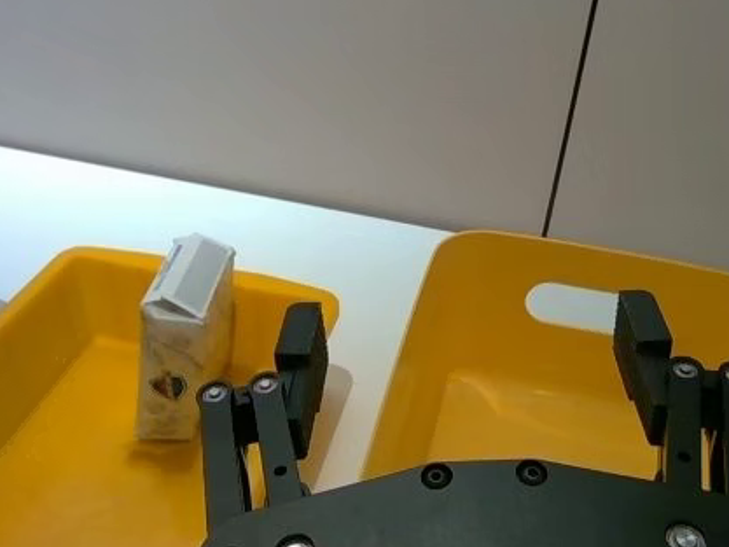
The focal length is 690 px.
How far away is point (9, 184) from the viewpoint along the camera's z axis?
0.624m

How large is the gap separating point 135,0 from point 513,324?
0.384 metres

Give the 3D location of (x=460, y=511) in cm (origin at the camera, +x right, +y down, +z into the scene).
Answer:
(1.7, 4.0, 11.9)

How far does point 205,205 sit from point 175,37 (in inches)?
5.61

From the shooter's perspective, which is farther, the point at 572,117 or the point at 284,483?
the point at 572,117

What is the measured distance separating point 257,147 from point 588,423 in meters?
0.357

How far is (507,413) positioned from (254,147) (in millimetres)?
319

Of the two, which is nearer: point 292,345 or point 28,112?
point 292,345

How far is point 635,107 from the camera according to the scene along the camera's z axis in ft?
1.590

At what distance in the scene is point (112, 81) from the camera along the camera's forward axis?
601 millimetres

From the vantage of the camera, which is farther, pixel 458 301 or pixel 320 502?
pixel 458 301

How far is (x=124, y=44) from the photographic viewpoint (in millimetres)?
574

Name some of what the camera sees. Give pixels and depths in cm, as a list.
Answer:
- beige patterned carton (182, 341): 36.0 cm

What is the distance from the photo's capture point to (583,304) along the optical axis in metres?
0.532

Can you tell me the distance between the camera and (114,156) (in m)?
0.654

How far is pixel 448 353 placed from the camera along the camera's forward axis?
0.452m

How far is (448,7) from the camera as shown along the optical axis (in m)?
0.477

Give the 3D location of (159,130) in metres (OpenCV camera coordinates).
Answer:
(-0.180, -0.128, 0.623)
